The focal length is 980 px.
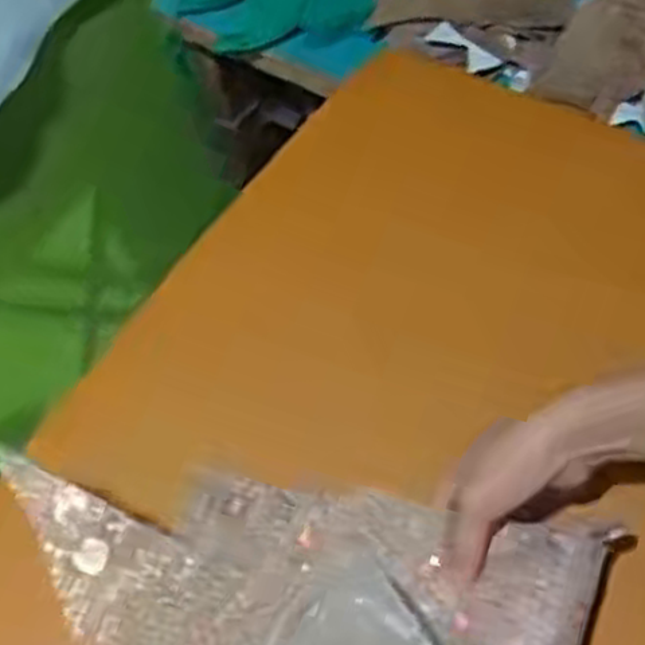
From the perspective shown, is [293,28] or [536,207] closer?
[536,207]

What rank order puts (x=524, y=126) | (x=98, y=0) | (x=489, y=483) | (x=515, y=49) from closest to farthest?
(x=489, y=483) → (x=524, y=126) → (x=515, y=49) → (x=98, y=0)

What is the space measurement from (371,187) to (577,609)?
348mm

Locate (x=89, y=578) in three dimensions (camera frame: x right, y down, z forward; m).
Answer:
(-0.114, 0.126, 0.518)

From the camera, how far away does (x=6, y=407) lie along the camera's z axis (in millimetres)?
1186

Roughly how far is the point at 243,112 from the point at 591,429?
78.8cm

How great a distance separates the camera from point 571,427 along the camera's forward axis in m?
0.497

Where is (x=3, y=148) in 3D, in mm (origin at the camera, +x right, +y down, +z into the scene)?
(-335, -186, 1076)

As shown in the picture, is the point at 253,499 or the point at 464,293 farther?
the point at 464,293

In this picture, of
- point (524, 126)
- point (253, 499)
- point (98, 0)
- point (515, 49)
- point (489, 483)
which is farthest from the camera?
point (98, 0)

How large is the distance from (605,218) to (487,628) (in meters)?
0.334

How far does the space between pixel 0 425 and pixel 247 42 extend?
1.735 ft

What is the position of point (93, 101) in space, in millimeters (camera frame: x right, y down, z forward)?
(-253, -248, 1115)

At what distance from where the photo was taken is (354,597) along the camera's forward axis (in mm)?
519

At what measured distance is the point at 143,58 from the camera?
1121 millimetres

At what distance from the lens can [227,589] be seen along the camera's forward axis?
0.526 metres

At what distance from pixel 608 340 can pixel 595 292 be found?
0.151 ft

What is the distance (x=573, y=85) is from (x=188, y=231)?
21.51 inches

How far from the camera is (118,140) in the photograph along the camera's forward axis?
1149mm

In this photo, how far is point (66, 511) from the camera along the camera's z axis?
0.529 meters

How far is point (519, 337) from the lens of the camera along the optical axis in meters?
0.780

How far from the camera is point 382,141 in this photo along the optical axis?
71.2 cm

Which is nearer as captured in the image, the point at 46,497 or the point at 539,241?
the point at 46,497
